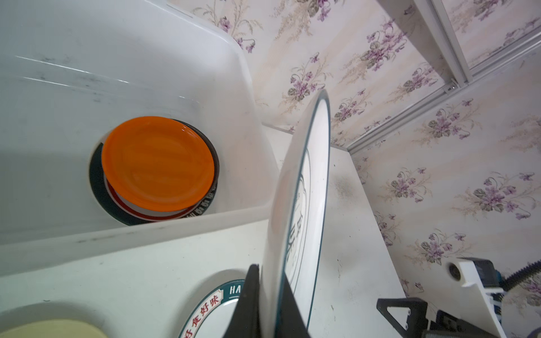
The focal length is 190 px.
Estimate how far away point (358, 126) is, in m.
0.73
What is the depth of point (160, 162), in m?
0.30
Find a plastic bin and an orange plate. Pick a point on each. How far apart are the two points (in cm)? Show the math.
Plastic bin: pixel (102, 62), depth ≈ 30.2 cm
Orange plate: pixel (156, 157), depth ≈ 29.7 cm
Gap across the image ≈ 16.9 cm
Depth gap = 30.2 − 29.7 = 0.5 cm
Distance = √(gap across the image² + depth gap²) = √(16.9² + 0.5²) = 16.9 cm
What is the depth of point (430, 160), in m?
0.64
